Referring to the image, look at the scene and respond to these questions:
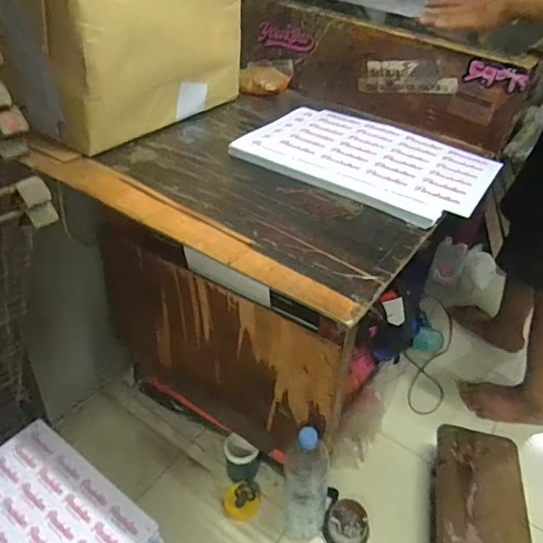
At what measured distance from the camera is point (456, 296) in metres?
1.615

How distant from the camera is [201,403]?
119.2cm

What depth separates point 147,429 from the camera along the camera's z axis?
1271 mm

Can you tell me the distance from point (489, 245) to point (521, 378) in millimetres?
563

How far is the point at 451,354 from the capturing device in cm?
156.3

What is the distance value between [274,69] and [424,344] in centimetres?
91.8

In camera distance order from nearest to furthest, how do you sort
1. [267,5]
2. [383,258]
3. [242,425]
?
[383,258] → [267,5] → [242,425]

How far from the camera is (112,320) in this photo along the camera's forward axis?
124.0cm

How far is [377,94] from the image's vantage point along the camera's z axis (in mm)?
905

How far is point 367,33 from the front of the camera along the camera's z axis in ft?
2.784

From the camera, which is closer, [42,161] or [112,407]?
[42,161]

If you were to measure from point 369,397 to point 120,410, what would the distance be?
2.077ft

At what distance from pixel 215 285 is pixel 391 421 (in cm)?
67.0

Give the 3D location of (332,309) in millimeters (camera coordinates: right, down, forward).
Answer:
(63, 38, 508)

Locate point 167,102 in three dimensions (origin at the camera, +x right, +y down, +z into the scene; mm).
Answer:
(-167, -274, 795)

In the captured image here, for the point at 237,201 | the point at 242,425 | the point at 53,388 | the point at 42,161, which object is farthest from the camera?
the point at 53,388

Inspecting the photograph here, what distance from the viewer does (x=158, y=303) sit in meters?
1.099

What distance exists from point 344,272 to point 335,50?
55.1cm

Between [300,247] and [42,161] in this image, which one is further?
[42,161]

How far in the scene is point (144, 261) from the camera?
1015 mm

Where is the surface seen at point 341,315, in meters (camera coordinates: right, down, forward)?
(0.071, 0.044, 0.502)

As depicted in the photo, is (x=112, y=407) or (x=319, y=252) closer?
(x=319, y=252)

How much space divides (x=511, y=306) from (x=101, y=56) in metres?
1.224
